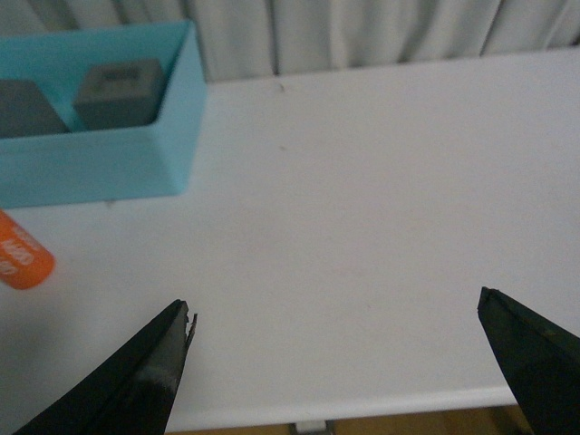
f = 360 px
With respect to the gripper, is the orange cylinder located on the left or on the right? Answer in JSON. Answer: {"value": "left"}
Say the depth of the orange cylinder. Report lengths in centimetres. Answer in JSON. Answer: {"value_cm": 34.5}
